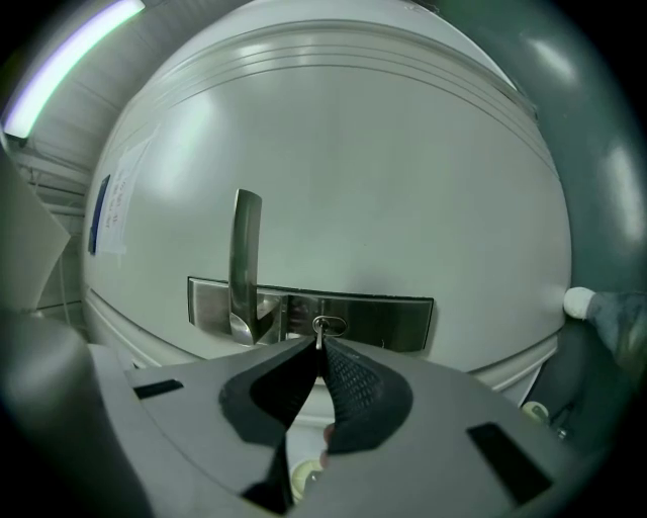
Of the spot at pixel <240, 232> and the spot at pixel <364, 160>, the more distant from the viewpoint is the spot at pixel <364, 160>.
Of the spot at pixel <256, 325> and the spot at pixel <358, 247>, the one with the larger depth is the spot at pixel <358, 247>.
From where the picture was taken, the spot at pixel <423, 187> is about 7 inches away.
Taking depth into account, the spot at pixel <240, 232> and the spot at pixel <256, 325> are 3 inches apart.
